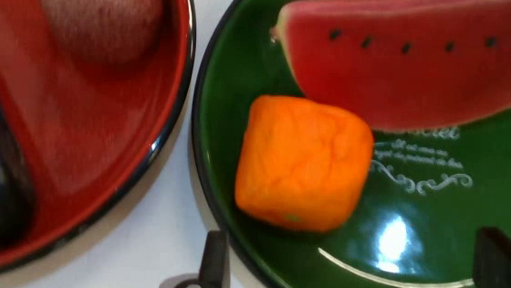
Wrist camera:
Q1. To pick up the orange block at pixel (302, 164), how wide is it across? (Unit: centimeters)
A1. 5.7 centimeters

